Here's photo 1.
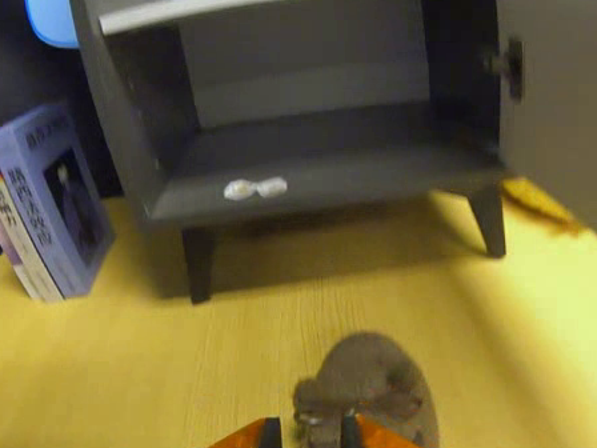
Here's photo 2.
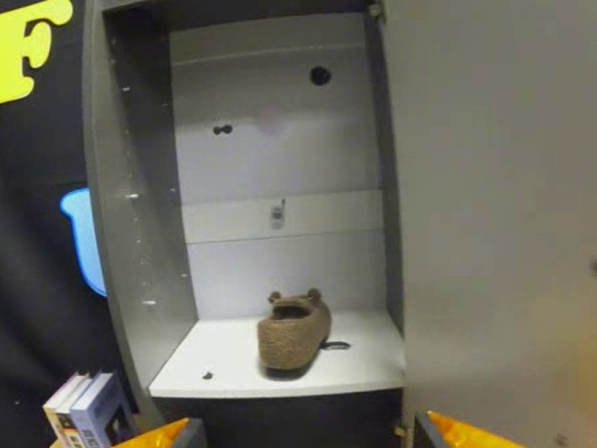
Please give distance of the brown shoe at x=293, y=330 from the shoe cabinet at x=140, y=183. 12.0 in.
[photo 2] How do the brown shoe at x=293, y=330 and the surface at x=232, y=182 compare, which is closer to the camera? The brown shoe at x=293, y=330.
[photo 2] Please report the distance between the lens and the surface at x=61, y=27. 32.6 in.
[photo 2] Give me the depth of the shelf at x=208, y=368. 21.3 in.
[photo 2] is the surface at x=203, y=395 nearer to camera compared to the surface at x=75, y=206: Yes.
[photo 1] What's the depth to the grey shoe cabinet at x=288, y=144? 19.5 in.
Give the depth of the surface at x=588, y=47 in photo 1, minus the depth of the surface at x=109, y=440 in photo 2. -15.6 in.
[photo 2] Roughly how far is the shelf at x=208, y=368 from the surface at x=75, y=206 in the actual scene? 22.1 in.
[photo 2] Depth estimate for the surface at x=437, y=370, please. 13.6 in.
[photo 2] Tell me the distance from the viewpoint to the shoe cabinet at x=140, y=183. 22.6 in.
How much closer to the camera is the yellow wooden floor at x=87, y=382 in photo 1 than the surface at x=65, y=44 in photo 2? 19.3 in.
